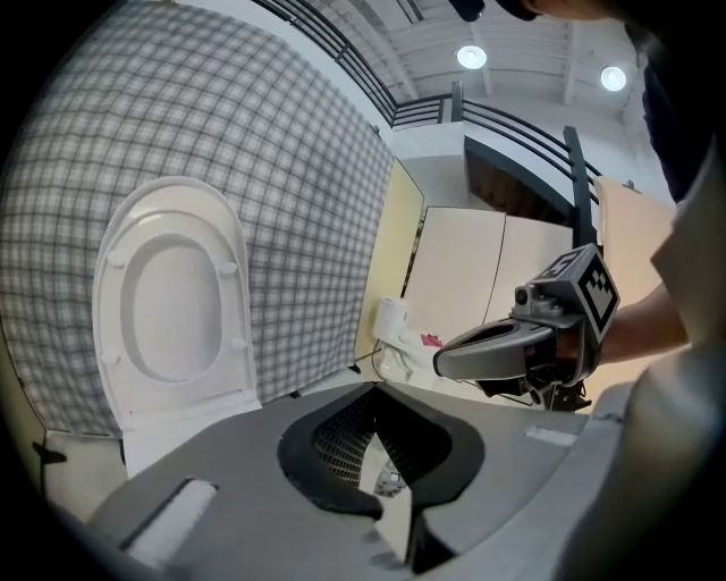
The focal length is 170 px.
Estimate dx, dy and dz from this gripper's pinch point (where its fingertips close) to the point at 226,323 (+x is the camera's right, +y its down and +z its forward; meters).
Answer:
(-0.314, 0.018, 0.206)

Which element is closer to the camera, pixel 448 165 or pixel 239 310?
pixel 239 310

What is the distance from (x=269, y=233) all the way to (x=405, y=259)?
129.5cm

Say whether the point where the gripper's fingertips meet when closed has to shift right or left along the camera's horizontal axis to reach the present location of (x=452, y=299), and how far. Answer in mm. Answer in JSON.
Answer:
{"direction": "right", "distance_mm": 842}

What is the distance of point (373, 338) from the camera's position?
148.3cm

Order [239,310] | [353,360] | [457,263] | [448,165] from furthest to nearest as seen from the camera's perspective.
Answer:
[448,165]
[457,263]
[353,360]
[239,310]

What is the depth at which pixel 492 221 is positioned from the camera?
141.2 cm

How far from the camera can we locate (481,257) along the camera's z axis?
145.6 cm

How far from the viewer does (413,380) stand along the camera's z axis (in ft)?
3.92

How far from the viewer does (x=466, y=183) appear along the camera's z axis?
82.46 inches

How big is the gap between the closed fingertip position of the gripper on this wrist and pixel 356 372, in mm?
1286

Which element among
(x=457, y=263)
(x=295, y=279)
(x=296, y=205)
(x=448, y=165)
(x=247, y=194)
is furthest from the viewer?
(x=448, y=165)

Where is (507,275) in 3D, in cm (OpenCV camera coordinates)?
(132.3, -15.5, 131.9)

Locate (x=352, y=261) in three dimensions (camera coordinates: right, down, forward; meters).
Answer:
(-0.070, -0.167, 0.932)

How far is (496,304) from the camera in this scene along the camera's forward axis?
1.35 metres

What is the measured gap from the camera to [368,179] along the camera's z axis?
0.85 meters

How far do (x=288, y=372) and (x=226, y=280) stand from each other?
0.62m

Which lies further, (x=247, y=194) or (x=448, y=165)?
(x=448, y=165)

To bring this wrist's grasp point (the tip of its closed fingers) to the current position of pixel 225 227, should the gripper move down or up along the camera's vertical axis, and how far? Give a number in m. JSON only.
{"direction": "up", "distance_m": 0.189}

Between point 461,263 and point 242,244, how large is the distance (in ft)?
5.70

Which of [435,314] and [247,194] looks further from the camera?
[435,314]

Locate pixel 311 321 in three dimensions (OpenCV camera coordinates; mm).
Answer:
(-259, 145, 803)

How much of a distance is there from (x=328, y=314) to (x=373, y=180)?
801 millimetres

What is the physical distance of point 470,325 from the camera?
1.45 meters

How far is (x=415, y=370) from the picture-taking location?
1.20m

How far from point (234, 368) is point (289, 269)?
425 millimetres

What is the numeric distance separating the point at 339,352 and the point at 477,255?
59.58 inches
